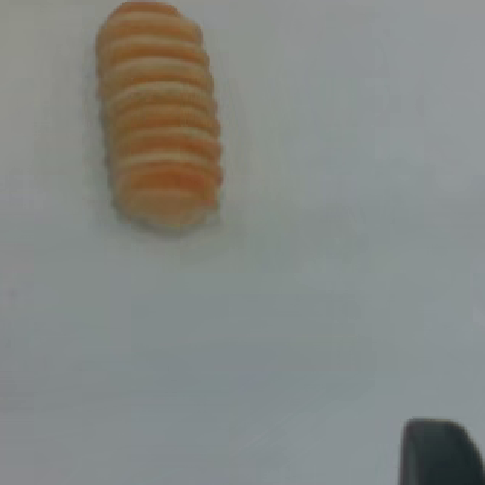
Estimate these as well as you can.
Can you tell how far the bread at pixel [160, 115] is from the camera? 49.5cm.
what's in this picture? a ridged, orange-brown object that looks like a small bread roll or pastry lies on a plain pale surface, with a dark gripper tip poking in at the bottom right corner.
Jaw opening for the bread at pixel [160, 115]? 6.4cm.
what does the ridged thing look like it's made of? baked dough, or something made to look like it
